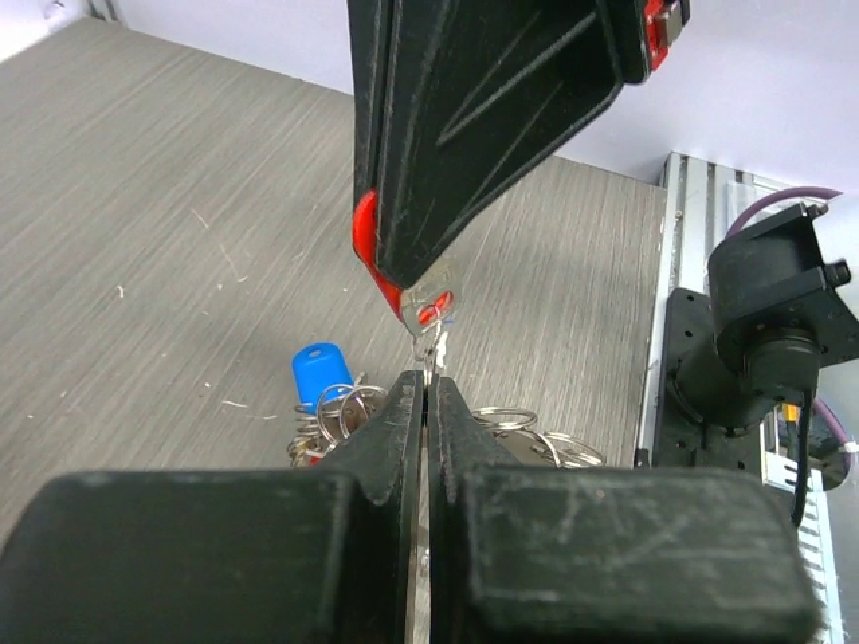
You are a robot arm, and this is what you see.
Operator: In order to align with the blue key, should the arm translate left or right?
Robot: Left, no doubt.
Operator: if the hand moves 9 cm straight ahead, does it still fall short of the blue key
Robot: No
